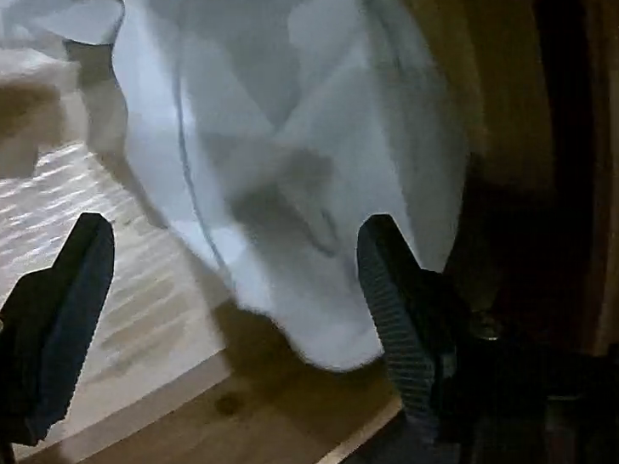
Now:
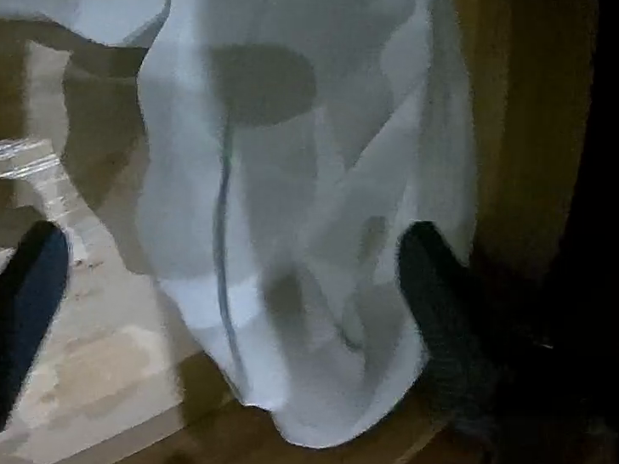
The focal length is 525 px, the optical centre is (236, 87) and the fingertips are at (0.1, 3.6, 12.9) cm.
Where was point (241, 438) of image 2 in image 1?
[281, 376]
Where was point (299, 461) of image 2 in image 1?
[333, 390]
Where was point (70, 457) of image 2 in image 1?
[134, 404]
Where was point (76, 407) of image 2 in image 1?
[134, 352]
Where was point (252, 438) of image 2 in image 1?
[290, 376]
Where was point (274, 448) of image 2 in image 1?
[309, 381]
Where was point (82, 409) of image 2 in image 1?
[138, 354]
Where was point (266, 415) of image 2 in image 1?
[284, 342]
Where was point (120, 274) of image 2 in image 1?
[148, 230]
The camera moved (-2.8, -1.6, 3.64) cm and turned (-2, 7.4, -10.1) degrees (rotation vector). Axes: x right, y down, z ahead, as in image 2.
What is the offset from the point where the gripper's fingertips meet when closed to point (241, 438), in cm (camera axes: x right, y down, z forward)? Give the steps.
Match in image 1: (281, 376)
Lens distortion: too large to triangulate
Depth by eye ≈ 16.1 cm
Right of the camera ≈ 0.2 cm
Down from the camera ≈ 12.8 cm
Offset = (right, down, depth) - fingertips = (0.2, 12.8, 16.1) - (0.1, 3.6, 12.9) = (0.1, 9.2, 3.2) cm
Between the fingers? no
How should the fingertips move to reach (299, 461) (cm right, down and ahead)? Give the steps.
Match in image 1: (333, 390)
Lens distortion: too large to triangulate
Depth by eye ≈ 14.8 cm
Right of the camera ≈ 2.2 cm
Down from the camera ≈ 13.1 cm
Offset = (right, down, depth) - fingertips = (2.2, 13.1, 14.8) - (0.1, 3.6, 12.9) = (2.1, 9.5, 1.9) cm
Between the fingers? no
